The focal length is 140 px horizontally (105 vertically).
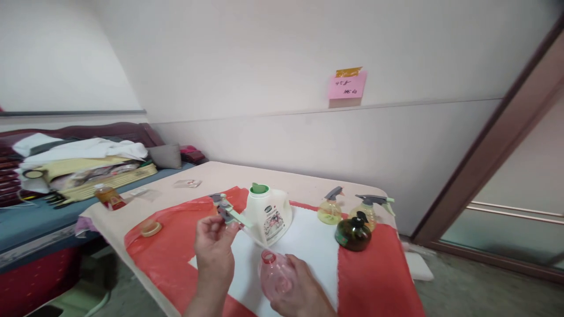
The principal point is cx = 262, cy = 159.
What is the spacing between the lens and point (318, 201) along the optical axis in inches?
25.08

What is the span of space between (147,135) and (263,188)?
1638mm

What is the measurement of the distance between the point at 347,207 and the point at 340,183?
18.5 cm

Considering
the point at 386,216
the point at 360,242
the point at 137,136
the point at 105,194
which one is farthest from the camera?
the point at 137,136

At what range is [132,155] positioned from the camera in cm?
98.6

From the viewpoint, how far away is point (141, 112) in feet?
4.866

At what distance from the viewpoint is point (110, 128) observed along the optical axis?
51.45 inches

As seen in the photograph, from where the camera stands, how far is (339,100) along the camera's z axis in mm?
660

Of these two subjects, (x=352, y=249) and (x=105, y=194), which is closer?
(x=352, y=249)

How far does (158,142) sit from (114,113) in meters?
0.527

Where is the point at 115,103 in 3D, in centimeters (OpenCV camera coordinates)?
(-146.3, -73.9, 139.2)

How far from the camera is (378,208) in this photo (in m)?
0.534

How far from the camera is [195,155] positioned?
1.302m

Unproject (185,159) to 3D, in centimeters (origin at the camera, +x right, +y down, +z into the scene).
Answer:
(-72.5, 0.9, 133.4)

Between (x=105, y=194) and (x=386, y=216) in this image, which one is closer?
(x=386, y=216)

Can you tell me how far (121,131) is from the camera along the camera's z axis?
131.9cm

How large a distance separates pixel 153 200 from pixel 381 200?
102.0 centimetres

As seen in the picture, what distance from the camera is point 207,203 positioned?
0.649 m

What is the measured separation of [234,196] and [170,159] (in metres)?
0.802

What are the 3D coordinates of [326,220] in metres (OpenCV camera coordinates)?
(0.236, 0.303, 0.511)

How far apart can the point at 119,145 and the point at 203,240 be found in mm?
1231

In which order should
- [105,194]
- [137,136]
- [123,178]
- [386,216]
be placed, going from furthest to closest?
[137,136], [123,178], [105,194], [386,216]
